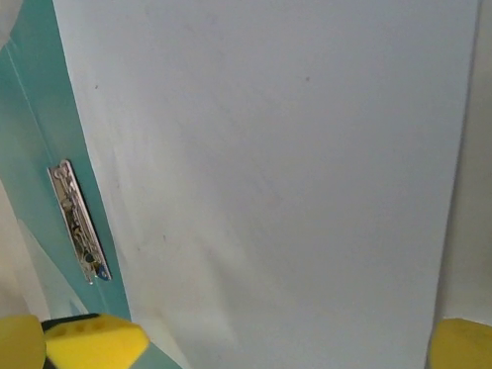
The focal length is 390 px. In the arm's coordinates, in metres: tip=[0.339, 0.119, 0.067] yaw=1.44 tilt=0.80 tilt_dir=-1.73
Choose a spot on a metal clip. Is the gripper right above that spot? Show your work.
Metal clip: at (79, 221)
Going straight down, the gripper lands at: (353, 249)
Offset right in the image ≈ -0.224 m
Offset up in the image ≈ -0.080 m (as if seen from straight overhead; perspective puts the point's pixel above the landing spot)
Image right, in the arm's axes = (cos(yaw), sin(yaw)) = (cos(1.44), sin(1.44)) = (0.130, 0.991)
Image up, in the arm's axes = (-sin(yaw), cos(yaw)) = (-0.991, 0.130)
Move = offset right × image right + offset up × image up = -0.224 × (0.130, 0.991) + (-0.080) × (-0.991, 0.130) = (0.050, -0.232) m
New position = tip + move = (0.339, 0.119) + (0.050, -0.232) = (0.389, -0.113) m
Length of the move = √(0.050² + (-0.232)²) = 0.237 m
Lined up (within 0.02 m)? 0.237 ≥ 0.02, so no
